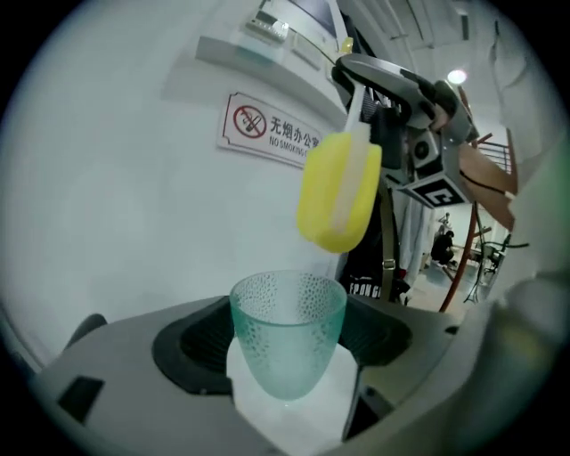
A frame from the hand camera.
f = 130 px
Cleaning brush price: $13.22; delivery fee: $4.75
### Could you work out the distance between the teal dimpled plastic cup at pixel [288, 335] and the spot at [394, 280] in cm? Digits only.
42.0

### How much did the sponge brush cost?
The photo can't tell us what the sponge brush cost.

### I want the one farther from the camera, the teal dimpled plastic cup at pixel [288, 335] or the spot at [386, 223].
spot at [386, 223]

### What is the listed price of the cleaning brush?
$13.22

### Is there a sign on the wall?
Yes, there is.

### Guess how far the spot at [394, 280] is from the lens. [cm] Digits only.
31.5

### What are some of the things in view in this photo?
A cup, a yellow sponge brush, a wall sign, a gripper

